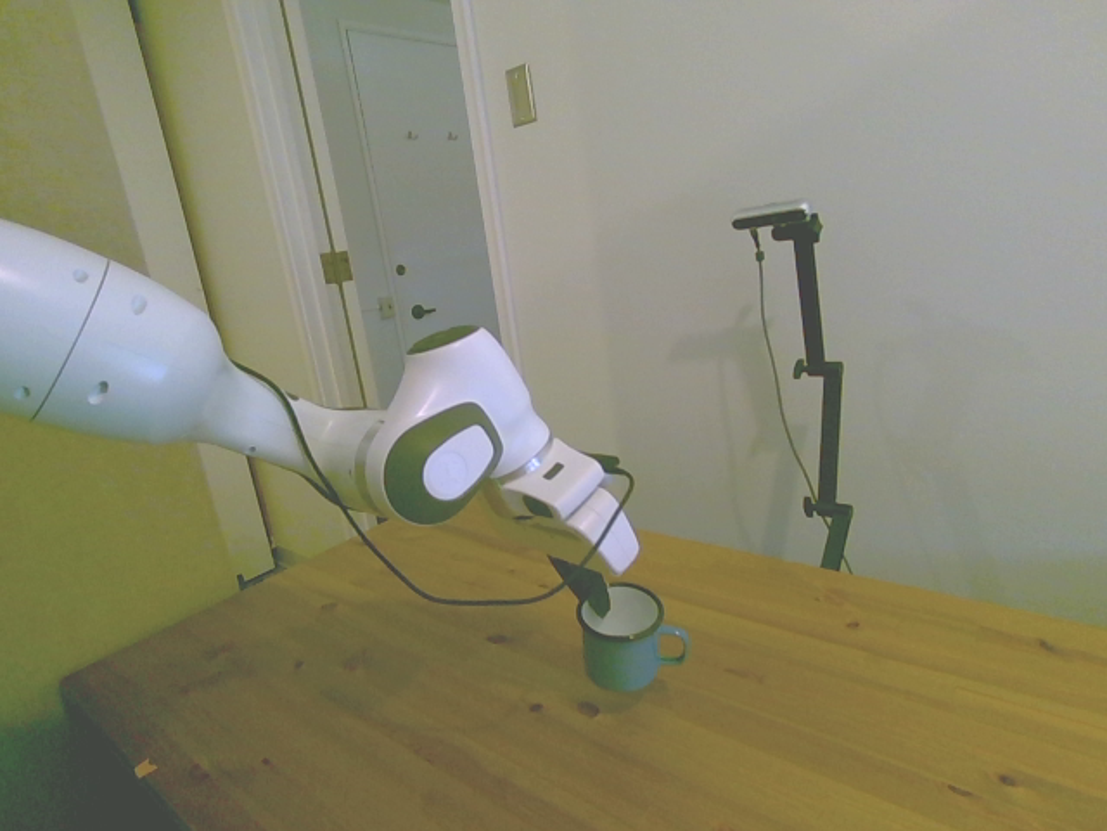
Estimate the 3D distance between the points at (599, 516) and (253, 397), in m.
0.307
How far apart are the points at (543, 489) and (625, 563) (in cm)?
10.1
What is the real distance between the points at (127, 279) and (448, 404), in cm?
24.1
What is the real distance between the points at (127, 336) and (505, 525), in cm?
41.9
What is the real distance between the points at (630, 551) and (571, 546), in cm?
6.0
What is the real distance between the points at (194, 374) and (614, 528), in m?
0.357
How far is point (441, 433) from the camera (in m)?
0.547
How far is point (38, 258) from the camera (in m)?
0.380
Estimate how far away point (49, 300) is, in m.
0.376
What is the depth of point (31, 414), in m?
0.402
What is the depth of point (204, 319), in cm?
45.2
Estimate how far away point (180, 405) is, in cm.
43.6
